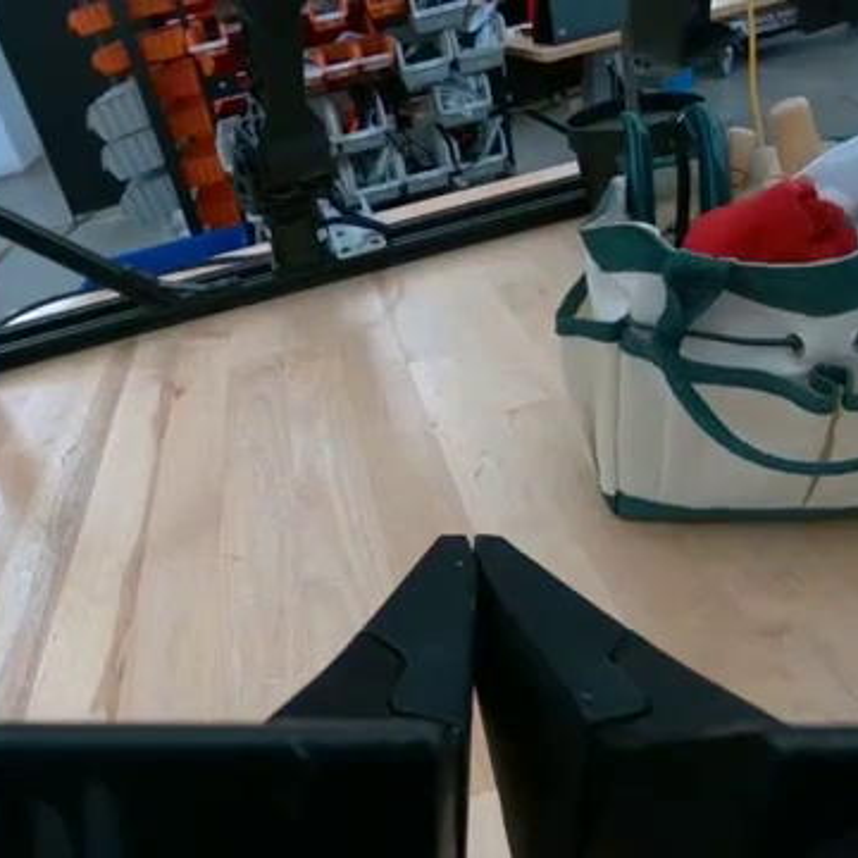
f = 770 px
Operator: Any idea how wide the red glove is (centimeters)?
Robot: Roughly 3 centimetres.
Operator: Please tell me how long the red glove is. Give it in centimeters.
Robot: Roughly 6 centimetres.
